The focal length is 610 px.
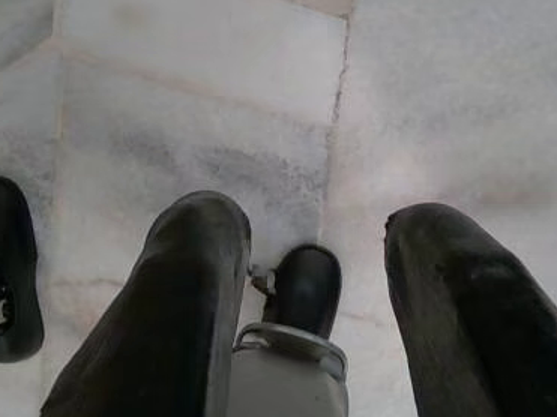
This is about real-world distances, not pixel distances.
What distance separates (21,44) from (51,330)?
30.8cm

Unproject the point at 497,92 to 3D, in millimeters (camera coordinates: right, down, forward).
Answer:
(226, -120, 617)

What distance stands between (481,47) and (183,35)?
0.309 m

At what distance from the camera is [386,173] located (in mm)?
628

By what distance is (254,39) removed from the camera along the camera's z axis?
2.054 feet

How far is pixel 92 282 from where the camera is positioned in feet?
2.150

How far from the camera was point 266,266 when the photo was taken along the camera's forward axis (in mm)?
641

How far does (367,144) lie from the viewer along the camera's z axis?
0.627 meters

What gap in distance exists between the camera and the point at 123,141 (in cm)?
64.1

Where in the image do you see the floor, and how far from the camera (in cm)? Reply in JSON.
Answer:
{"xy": [517, 57], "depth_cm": 61.4}

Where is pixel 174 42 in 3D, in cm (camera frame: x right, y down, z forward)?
(-10.8, -17.4, 63.1)

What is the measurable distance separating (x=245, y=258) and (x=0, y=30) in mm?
647

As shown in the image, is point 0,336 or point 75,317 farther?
point 75,317

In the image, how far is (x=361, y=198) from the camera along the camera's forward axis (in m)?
0.631

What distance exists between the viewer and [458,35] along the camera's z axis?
24.22 inches

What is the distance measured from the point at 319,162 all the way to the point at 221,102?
4.71 inches
